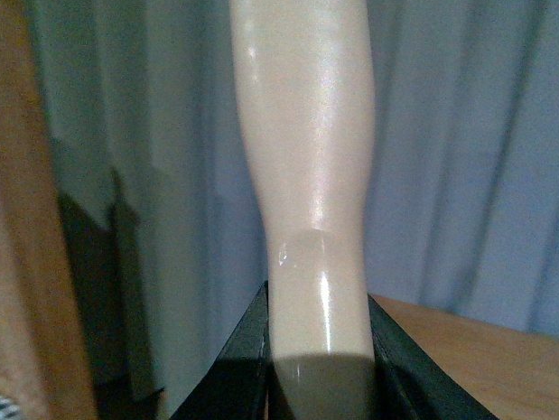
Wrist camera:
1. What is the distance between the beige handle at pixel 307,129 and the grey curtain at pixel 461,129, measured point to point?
About 569 millimeters.
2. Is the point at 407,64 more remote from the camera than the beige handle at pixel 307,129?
Yep.
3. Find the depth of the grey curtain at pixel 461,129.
About 567 millimeters.
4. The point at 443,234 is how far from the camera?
About 619 millimeters.
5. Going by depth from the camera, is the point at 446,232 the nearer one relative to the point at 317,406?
Nope.
